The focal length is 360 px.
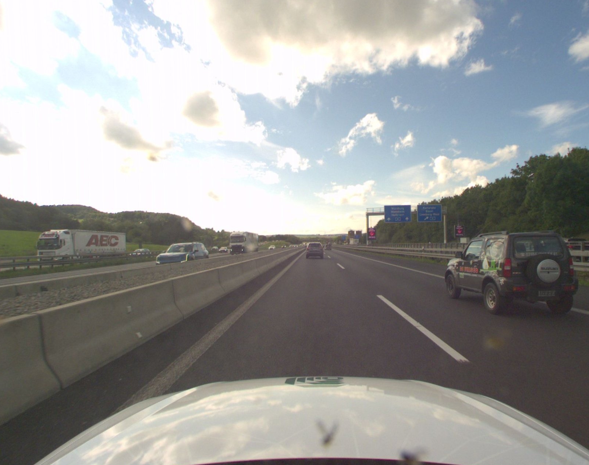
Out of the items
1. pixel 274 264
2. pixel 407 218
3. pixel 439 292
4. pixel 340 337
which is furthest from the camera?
pixel 407 218

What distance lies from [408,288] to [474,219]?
65063mm

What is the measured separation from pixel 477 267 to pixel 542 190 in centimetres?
4273

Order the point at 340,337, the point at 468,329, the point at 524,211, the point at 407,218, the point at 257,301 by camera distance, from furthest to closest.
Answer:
the point at 407,218 → the point at 524,211 → the point at 257,301 → the point at 468,329 → the point at 340,337

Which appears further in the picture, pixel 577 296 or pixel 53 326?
pixel 577 296

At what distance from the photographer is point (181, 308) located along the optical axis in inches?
295

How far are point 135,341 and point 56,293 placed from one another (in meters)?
2.31

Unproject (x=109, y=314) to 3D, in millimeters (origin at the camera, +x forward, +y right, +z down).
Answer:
(5242, -2650, 1169)

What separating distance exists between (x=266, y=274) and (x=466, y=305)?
1094 cm

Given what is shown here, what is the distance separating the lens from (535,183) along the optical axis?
43950mm

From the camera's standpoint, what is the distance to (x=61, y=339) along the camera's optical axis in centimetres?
410

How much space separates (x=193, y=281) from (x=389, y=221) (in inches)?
2667

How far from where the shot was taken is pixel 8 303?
220 inches

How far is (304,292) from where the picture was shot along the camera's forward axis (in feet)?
35.9

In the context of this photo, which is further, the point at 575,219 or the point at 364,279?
the point at 575,219

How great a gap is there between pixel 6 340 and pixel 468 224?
253ft

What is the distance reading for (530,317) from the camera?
21.7ft

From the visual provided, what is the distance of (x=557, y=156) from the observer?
138 ft

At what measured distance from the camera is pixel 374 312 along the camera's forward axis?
772 centimetres

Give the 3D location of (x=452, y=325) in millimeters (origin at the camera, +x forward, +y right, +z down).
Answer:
(6377, 2911, 1684)

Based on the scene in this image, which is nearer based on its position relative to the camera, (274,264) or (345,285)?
(345,285)

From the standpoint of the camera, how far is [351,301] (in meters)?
9.30

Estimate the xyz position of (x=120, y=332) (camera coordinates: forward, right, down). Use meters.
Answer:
(5.21, -2.49, 1.43)
